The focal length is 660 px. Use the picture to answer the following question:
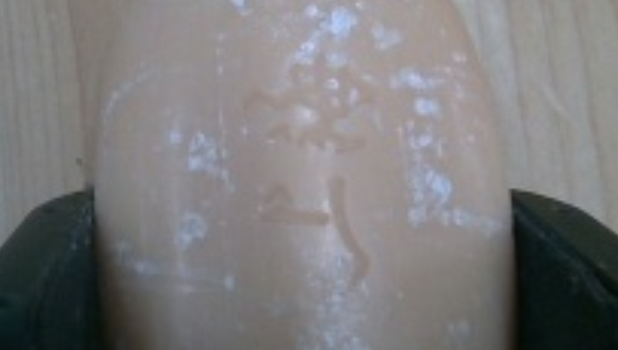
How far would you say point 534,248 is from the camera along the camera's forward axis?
8.4cm

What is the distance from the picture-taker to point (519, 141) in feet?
0.433

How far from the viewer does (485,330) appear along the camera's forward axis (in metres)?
0.080

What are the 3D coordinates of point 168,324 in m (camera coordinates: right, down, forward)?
(-0.016, 0.017, 0.073)

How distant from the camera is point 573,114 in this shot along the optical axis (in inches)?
5.28

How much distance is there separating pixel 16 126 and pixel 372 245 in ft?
0.268

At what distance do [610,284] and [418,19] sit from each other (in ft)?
0.120

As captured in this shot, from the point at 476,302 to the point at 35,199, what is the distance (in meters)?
0.083

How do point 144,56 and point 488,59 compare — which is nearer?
point 144,56

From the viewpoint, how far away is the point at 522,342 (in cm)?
8.7

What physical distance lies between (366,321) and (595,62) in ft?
0.292

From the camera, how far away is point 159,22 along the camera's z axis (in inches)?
3.12

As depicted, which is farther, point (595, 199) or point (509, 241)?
point (595, 199)

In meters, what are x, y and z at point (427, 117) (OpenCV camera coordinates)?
(0.013, -0.007, 0.078)

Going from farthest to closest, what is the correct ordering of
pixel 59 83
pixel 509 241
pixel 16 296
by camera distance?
pixel 59 83 → pixel 509 241 → pixel 16 296

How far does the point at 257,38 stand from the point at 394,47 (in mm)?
16

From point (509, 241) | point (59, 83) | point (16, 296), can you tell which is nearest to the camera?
point (16, 296)

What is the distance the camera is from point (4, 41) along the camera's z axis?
125 millimetres

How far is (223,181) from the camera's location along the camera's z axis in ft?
0.240

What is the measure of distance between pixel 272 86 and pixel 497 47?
0.074 m

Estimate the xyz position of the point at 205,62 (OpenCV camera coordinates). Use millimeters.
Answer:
(-12, -13, 76)

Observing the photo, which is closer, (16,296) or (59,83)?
(16,296)

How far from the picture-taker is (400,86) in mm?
78
